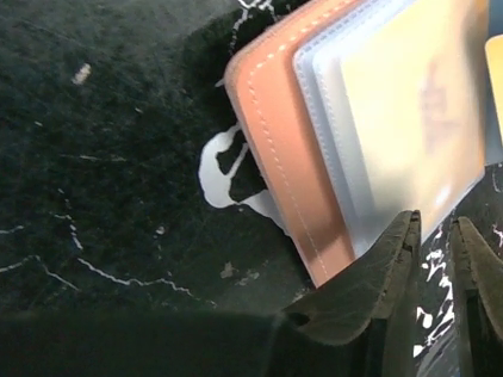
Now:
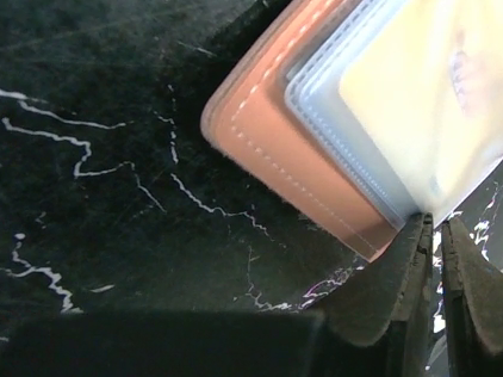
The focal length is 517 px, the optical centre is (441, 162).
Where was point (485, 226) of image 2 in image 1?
[438, 257]
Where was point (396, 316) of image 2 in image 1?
on the gripper
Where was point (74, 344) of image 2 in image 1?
on the gripper
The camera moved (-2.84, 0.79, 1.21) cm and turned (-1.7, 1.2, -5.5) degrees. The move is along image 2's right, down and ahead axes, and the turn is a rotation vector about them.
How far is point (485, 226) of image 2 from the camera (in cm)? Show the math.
Same point in image 1: (438, 257)
Lens distortion: small
Without the rotation = (438, 257) rotated by (1.7, -1.2, 5.5) degrees = (419, 240)
Shift in x = 419 - 485 = -66 px
Pixels from centre = 419 - 441 = -22 px
Depth = (focal length × move right - pixels from centre × move ahead) / shift = (517 × (-2.84) - (-22) × 1.21) / (-66) = (-1468.28 - (-26.62)) / (-66) = -1441.66 / (-66) = 21.8 cm
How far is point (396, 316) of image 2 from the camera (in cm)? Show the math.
Same point in image 1: it moves with the camera, so can't triangulate
Depth ≈ 7.8 cm
